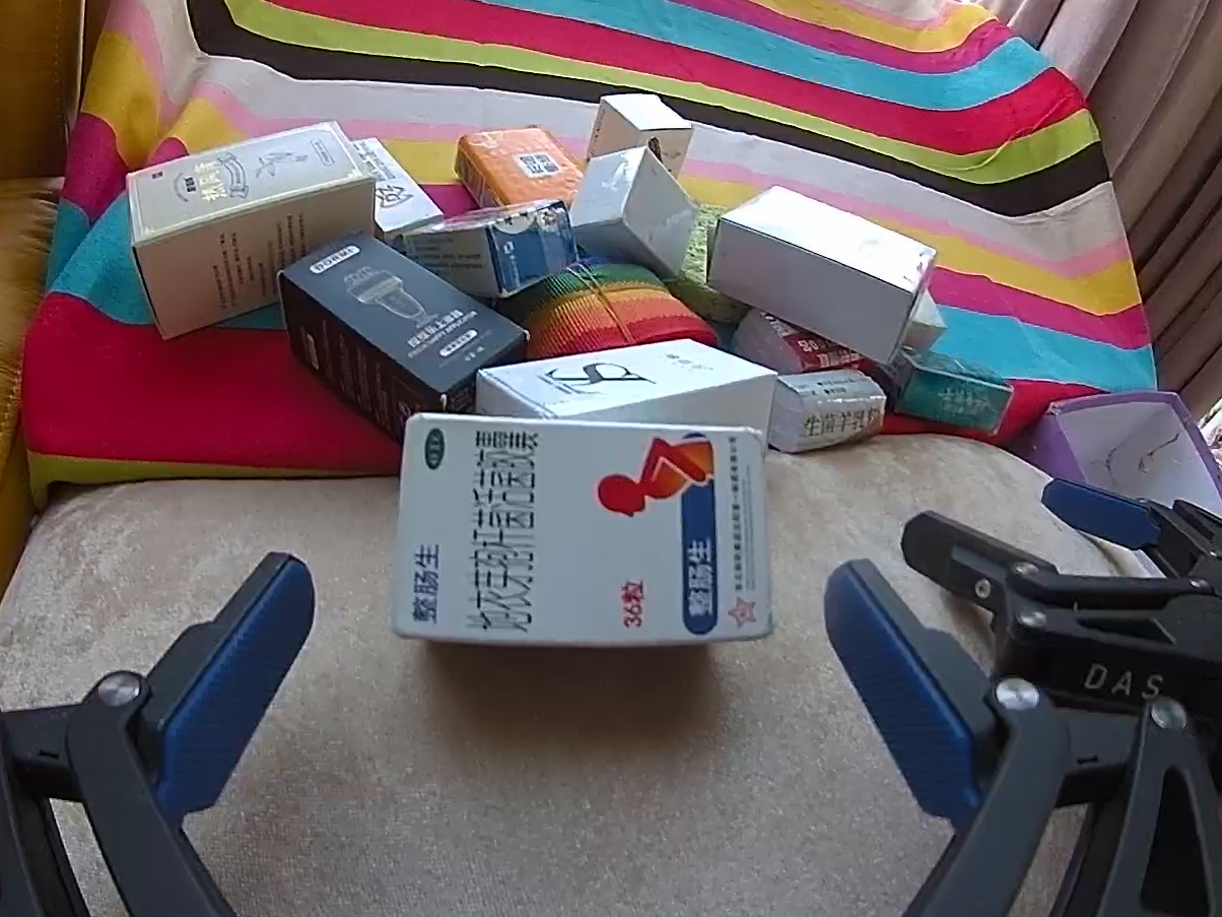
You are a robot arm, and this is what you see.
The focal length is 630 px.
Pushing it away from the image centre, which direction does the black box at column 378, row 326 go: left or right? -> Left
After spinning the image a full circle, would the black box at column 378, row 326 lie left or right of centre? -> Left
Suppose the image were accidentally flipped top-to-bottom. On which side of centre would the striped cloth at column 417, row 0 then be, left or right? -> Left
